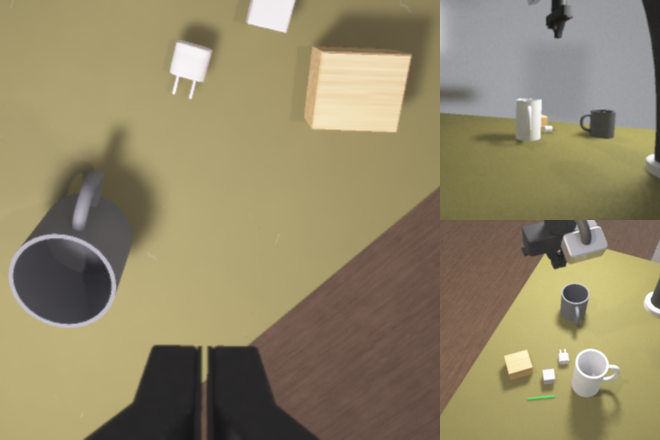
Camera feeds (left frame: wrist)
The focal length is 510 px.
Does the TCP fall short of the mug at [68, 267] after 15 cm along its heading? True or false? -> true
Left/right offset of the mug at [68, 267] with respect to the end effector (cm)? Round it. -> Estimate: 12 cm left.
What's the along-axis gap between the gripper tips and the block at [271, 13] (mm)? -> 282 mm along the approach axis.
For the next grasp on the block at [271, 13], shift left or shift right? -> The block at [271, 13]? right.
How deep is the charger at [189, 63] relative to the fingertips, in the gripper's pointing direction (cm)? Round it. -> 29 cm ahead.
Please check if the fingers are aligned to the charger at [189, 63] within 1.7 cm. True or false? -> false
